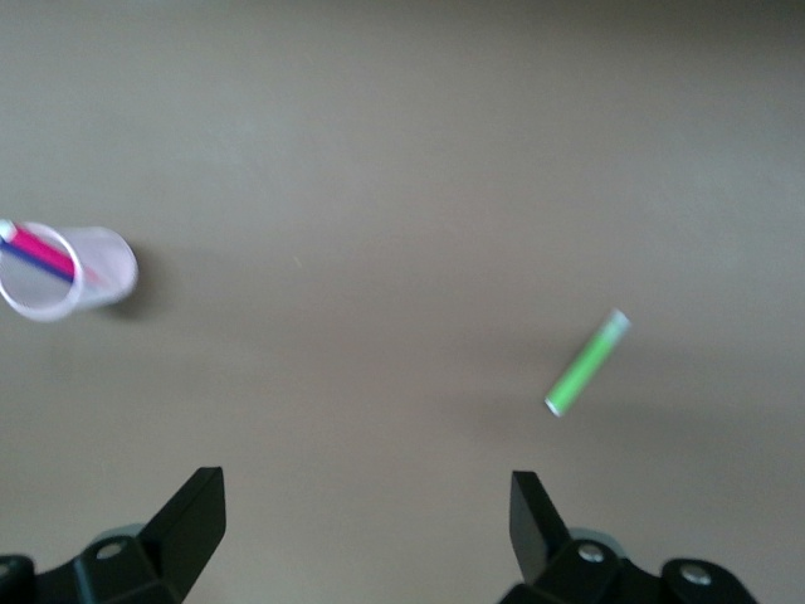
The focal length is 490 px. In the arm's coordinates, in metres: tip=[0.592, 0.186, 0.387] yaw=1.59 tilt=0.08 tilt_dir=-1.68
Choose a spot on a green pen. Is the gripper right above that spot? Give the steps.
Green pen: pixel (599, 346)
Where the gripper would land: (419, 319)
Gap right in the picture ~ 0.200 m
Gap up in the picture ~ -0.032 m
Picture right, in the arm's axes = (cos(yaw), sin(yaw)) = (cos(1.59), sin(1.59)) = (-0.019, 1.000)
Picture up, in the arm's axes = (-sin(yaw), cos(yaw)) = (-1.000, -0.019)
Move = gap right * picture right + gap up * picture up = 0.200 * (-0.019, 1.000) + (-0.032) * (-1.000, -0.019) = (0.028, 0.201) m
New position = tip + move = (0.592, 0.186) + (0.028, 0.201) = (0.620, 0.387) m
Length of the move = sqrt(0.028**2 + 0.201**2) = 0.203 m
Lined up (within 0.02 m)? 0.203 >= 0.02, so no
